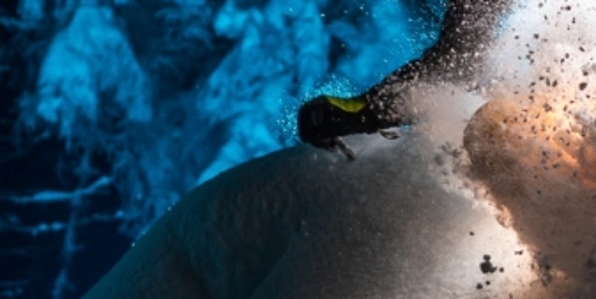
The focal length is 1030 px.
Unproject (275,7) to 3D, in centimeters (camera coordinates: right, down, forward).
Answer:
(-34, -210, 1524)

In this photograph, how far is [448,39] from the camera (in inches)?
199

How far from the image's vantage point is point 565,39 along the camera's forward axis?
4.49 m

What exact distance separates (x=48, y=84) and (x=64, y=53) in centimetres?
59

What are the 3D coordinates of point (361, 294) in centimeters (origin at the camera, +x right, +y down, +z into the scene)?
(22, 50, 358)

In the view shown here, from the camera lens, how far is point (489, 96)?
4.56m

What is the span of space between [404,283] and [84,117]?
13.5m

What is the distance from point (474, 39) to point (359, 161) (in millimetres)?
1105

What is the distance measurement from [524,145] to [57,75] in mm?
12872

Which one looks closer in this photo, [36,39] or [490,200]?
[490,200]

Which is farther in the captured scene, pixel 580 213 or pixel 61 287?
pixel 61 287

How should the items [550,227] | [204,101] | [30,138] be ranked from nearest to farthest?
[550,227]
[204,101]
[30,138]

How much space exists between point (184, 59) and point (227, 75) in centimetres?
177

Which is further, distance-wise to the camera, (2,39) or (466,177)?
(2,39)

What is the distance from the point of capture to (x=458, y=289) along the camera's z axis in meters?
3.67

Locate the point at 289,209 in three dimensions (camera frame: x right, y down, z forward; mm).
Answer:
(-35, 234, 4055)

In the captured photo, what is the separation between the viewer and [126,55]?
16.2 meters

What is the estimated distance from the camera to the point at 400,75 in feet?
15.8

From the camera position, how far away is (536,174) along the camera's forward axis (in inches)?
159

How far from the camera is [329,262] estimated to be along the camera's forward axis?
3703mm

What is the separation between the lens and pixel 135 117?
16.7 m

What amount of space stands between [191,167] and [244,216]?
12162mm

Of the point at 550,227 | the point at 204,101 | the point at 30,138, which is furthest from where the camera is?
the point at 30,138
